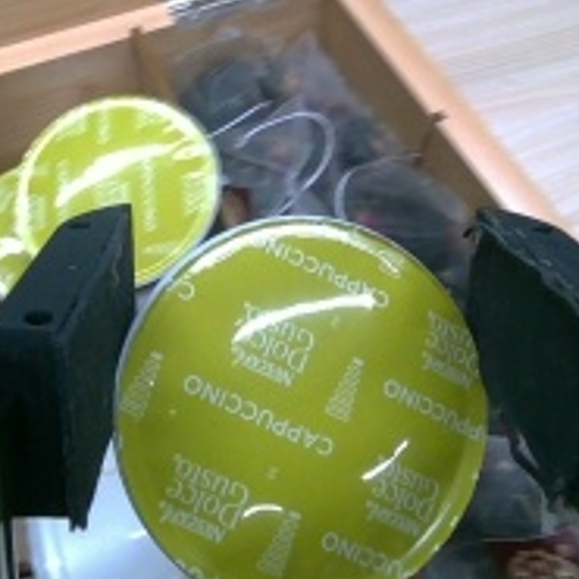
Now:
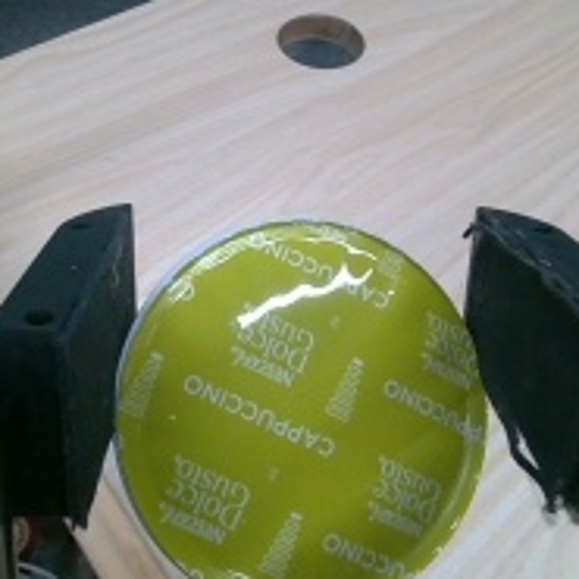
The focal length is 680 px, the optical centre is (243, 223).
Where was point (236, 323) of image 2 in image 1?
moved
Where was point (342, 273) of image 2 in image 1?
moved
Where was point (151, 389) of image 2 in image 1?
moved
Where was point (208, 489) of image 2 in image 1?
moved
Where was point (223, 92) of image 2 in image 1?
out of view
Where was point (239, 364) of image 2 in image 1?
moved
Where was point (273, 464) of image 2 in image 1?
moved
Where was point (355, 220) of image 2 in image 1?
out of view
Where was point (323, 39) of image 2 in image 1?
out of view
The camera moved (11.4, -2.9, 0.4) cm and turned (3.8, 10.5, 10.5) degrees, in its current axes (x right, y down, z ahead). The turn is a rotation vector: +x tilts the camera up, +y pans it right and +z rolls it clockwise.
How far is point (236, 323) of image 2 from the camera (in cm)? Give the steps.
Same point in image 1: it moved, so can't triangulate
Estimated depth ≈ 7.9 cm
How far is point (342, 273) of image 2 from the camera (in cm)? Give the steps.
Same point in image 1: it moved, so can't triangulate
Estimated depth ≈ 8.2 cm
